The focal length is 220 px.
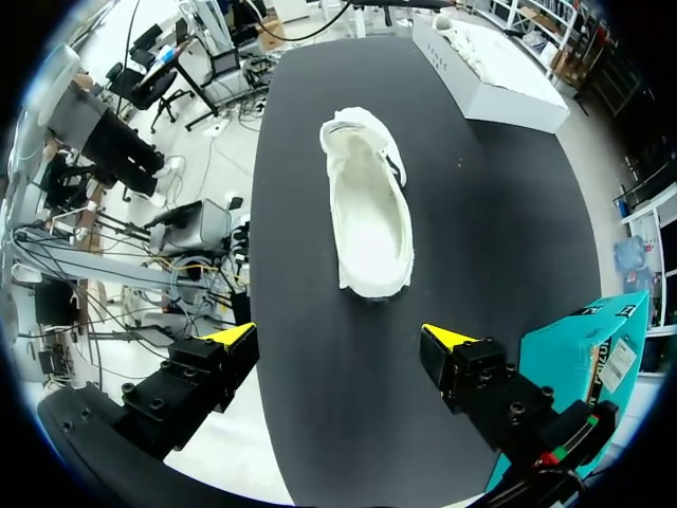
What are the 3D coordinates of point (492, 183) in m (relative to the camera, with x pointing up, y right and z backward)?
(0.111, 0.255, -0.300)

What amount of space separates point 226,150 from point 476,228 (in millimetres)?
1635

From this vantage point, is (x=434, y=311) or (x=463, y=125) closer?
(x=434, y=311)

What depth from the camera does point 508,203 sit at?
290 mm

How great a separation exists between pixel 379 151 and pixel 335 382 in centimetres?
29.9

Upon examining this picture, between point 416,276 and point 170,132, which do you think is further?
point 170,132

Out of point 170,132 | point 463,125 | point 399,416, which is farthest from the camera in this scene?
point 170,132

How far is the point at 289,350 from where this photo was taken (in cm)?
29.2

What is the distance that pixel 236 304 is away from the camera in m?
0.973

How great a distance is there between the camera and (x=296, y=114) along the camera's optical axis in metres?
0.382

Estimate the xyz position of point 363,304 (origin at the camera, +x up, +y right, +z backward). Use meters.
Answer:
(-0.073, 0.031, -0.292)

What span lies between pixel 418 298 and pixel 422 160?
216mm

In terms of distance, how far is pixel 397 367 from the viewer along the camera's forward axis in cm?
26.7

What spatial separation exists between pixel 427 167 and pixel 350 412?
0.390 meters

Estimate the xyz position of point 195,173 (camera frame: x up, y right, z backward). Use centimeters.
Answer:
(58.6, -110.5, -137.7)

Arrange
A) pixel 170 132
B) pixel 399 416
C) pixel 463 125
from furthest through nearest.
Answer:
1. pixel 170 132
2. pixel 463 125
3. pixel 399 416

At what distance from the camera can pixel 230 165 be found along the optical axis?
132.6 cm

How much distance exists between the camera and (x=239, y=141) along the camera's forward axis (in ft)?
4.471

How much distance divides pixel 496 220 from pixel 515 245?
52 millimetres

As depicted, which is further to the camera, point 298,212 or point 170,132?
point 170,132

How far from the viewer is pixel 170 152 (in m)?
1.521

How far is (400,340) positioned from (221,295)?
96.1cm

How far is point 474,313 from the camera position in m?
0.266
